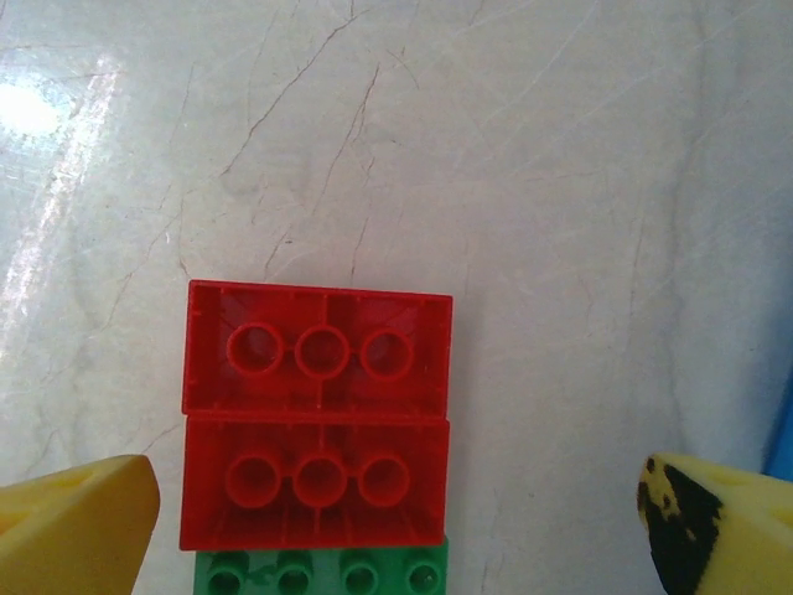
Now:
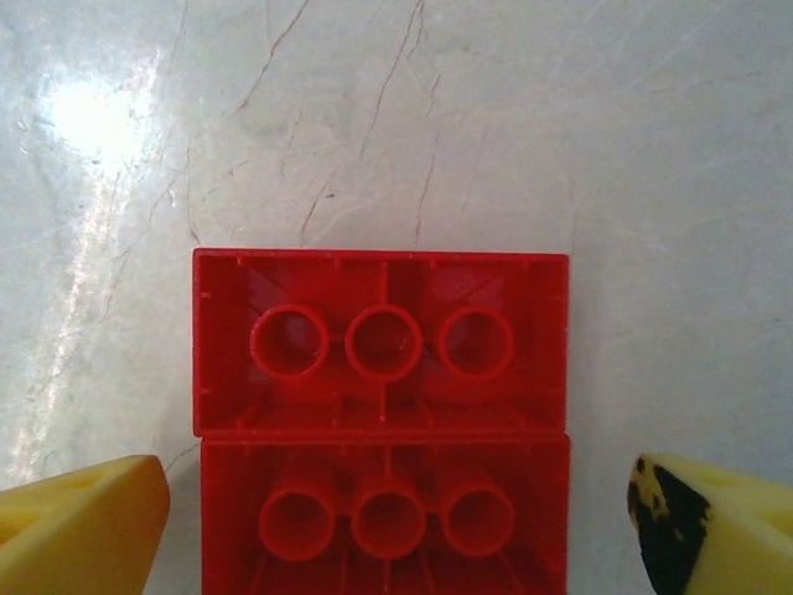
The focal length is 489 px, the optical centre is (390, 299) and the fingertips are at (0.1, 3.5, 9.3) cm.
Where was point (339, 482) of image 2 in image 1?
[285, 454]
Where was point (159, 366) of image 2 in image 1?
[148, 365]
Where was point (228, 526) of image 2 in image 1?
[203, 480]
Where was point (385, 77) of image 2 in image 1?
[334, 157]
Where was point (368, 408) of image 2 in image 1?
[309, 400]
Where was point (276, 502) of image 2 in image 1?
[239, 464]
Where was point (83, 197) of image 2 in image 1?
[96, 233]
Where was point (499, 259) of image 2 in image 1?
[405, 297]
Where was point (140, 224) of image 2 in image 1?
[140, 256]
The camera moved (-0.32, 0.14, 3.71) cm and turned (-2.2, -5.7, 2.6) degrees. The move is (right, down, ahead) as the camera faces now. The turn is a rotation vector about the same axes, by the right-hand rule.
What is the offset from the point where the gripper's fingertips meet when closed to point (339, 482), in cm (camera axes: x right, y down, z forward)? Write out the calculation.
In image 1: (285, 454)
Lens distortion: small
Without the rotation = (285, 454) rotated by (2.2, 5.7, -2.6) degrees = (342, 435)
Shift in y = 435 - 482 = -47 px
Pixels from centre = 435 - 299 = 136 px
Depth = (focal length * move down - pixels from centre * move ahead) / shift = (489 * 0.14 - 136 * 3.71) / (-47) = (68.46 - 504.56) / (-47) = -436.1 / (-47) = 9.3 cm
Right of the camera = (x - centre x) * depth / focal length = (339 - 390) * 9.3 / 489 = -1.0 cm
Down from the camera = (y - centre y) * depth / focal length = (482 - 299) * 9.3 / 489 = 3.5 cm
Offset = (right, down, depth) - fingertips = (-1.0, 3.5, 9.3) - (0.1, 3.5, 9.3) = (-1.1, 0.0, 0.0) cm
Between the fingers? yes
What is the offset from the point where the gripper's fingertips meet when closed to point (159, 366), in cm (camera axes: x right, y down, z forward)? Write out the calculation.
In image 1: (148, 365)
Lens distortion: small
Without the rotation = (148, 365) rotated by (2.2, 5.7, -2.6) degrees = (209, 353)
Shift in x = 209 - 159 = 50 px
Pixels from centre = 209 - 390 = -181 px
Depth = (focal length * move right - pixels from centre * move ahead) / shift = (489 * (-0.32) - (-181) * 3.71) / 50 = (-156.48 - (-671.51)) / 50 = 515.03 / 50 = 10.3 cm
Right of the camera = (x - centre x) * depth / focal length = (159 - 390) * 10.3 / 489 = -4.9 cm
Down from the camera = (y - centre y) * depth / focal length = (366 - 299) * 10.3 / 489 = 1.4 cm
Offset = (right, down, depth) - fingertips = (-4.9, 1.4, 10.3) - (0.1, 3.5, 9.3) = (-5.0, -2.1, 1.0) cm
Between the fingers? no
